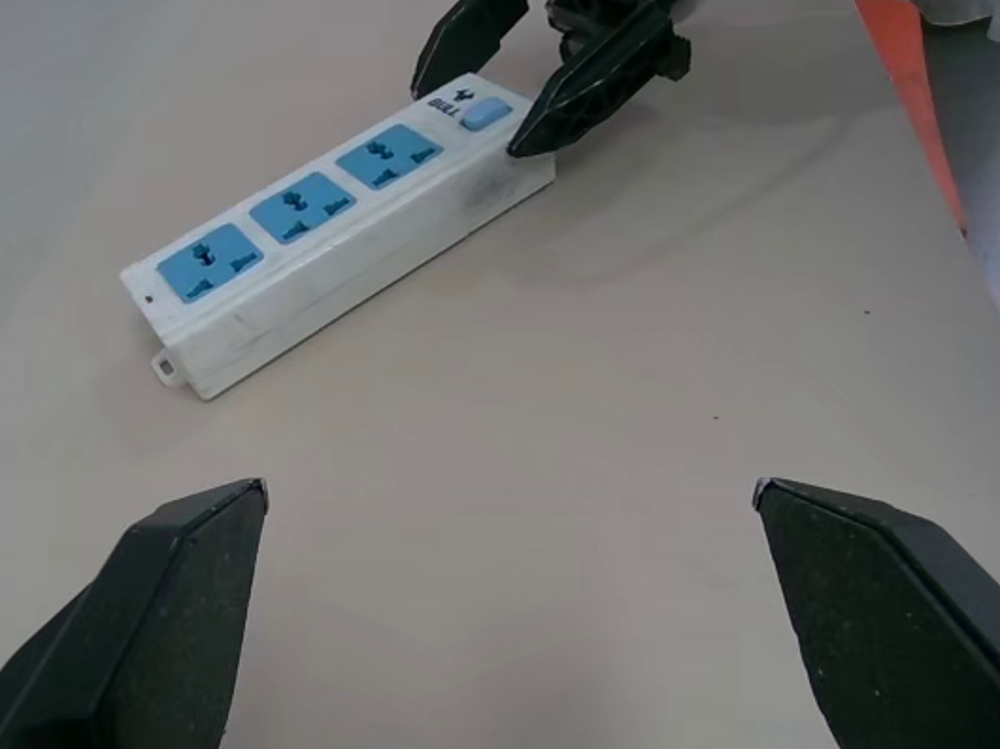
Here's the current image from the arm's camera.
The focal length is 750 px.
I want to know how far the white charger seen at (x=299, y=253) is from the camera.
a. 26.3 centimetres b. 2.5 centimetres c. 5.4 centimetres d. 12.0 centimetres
a

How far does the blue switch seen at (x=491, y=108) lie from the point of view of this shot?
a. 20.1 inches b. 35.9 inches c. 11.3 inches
c

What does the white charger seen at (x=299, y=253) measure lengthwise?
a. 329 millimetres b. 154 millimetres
b

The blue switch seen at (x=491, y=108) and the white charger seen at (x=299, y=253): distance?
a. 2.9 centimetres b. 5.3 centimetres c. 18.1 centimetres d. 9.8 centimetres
d

